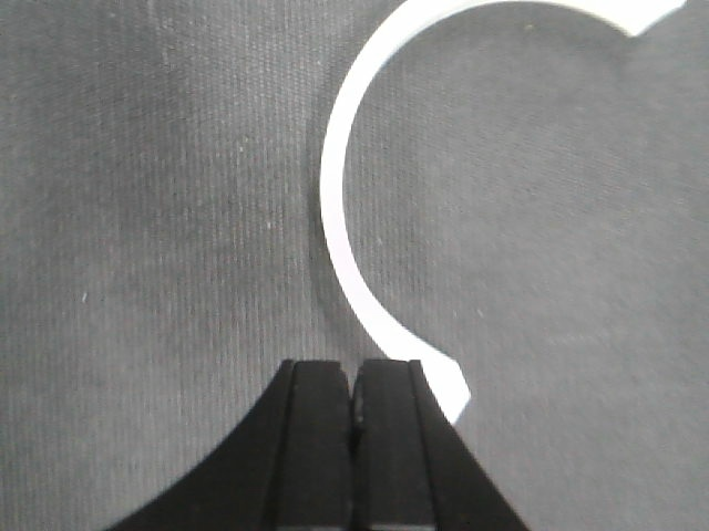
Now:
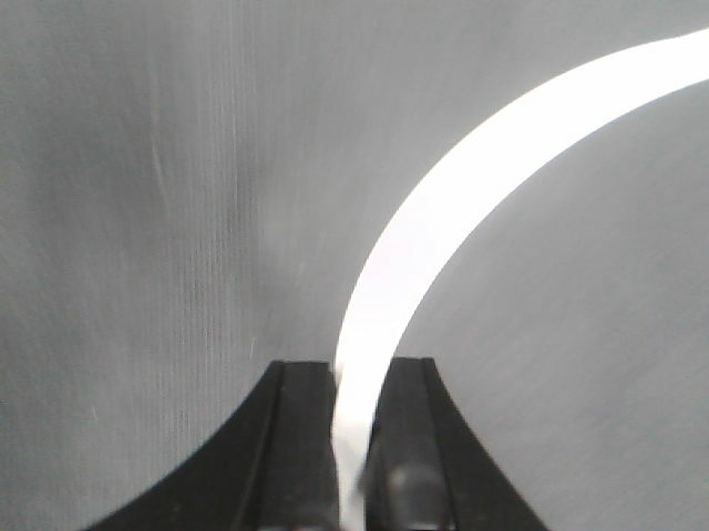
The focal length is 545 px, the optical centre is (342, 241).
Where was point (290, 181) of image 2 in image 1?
[310, 32]
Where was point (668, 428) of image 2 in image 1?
out of view
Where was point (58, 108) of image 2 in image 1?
out of view
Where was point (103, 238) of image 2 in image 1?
[88, 97]
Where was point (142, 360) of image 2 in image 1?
[138, 241]
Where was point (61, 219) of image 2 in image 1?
[38, 73]
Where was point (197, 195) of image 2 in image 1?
[198, 46]
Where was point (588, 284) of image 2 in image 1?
[662, 164]
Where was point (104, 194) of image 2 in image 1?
[87, 43]
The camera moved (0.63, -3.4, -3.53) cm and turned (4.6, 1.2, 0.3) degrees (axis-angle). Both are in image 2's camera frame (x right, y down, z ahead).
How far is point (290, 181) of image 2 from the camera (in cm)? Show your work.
Match in image 1: (310, 32)
Lens distortion: small
With the camera's turn undone = (310, 32) rotated by (-4.6, -1.2, -0.3) degrees = (299, 81)
Shift in y = 81 - 181 = -100 px
Pixels from centre = 81 - 241 = -160 px
Depth = (focal length · move down - pixels from centre · move ahead) / shift = (545 · (-3.4) - (-160) · (-3.53)) / (-100) = (-1853 - 564.8) / (-100) = -2417.8 / (-100) = 24.2 cm
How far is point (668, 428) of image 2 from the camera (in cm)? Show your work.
Match in image 1: out of view, so can't triangulate
Depth ≈ 25.9 cm
